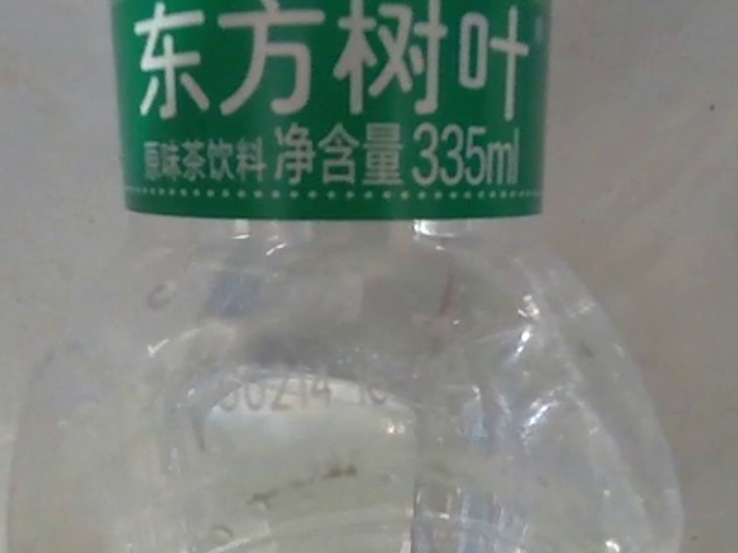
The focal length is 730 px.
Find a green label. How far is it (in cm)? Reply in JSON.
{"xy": [300, 82], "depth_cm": 6.8}
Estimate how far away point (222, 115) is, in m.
0.07
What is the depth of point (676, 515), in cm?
11.4
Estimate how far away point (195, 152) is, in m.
0.07
